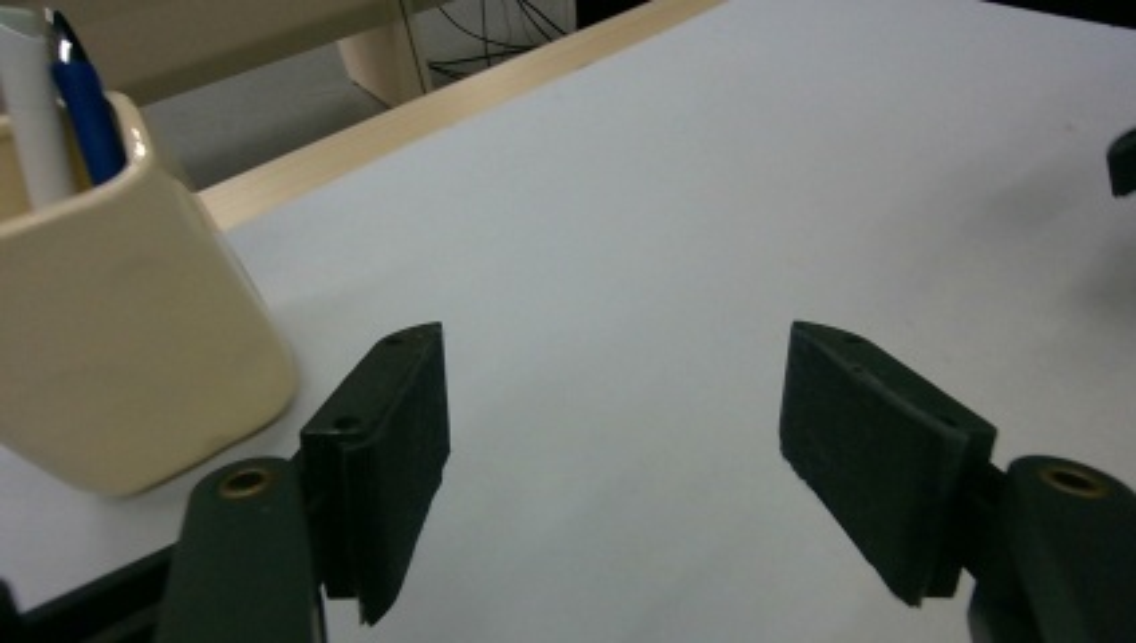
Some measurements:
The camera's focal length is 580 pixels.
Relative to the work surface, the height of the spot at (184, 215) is 4 inches.
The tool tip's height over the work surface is 4 inches.
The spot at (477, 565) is 0 inches above the work surface.
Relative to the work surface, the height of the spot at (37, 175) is 4 inches.
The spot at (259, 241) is 0 inches above the work surface.
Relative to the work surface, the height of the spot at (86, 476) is 1 inch.
